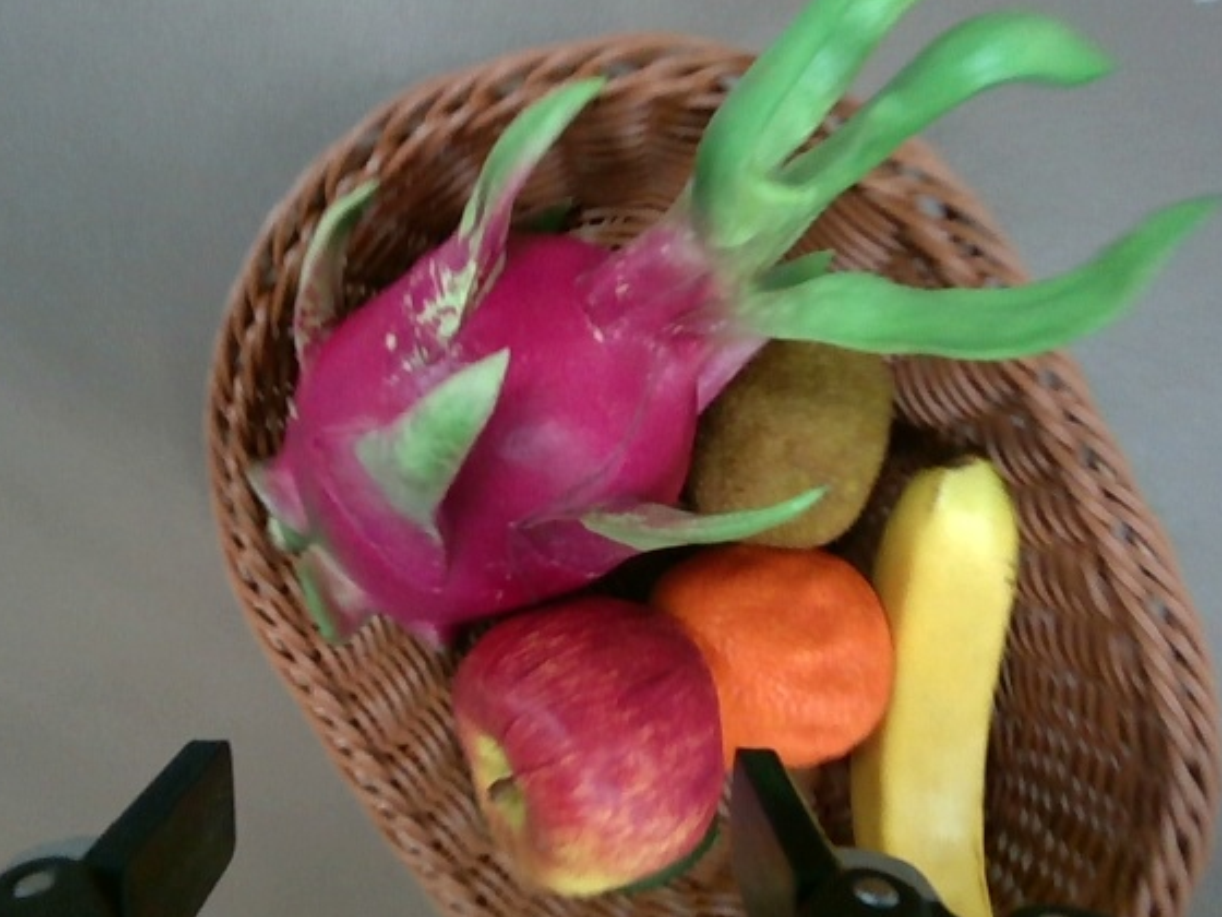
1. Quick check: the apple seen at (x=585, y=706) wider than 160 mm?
No.
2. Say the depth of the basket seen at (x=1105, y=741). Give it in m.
About 0.251 m.
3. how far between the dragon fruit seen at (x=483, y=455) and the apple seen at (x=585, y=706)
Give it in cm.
About 6.4 cm.
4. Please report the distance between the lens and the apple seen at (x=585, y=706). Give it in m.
About 0.195 m.
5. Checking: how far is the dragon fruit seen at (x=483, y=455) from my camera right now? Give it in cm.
About 17.7 cm.
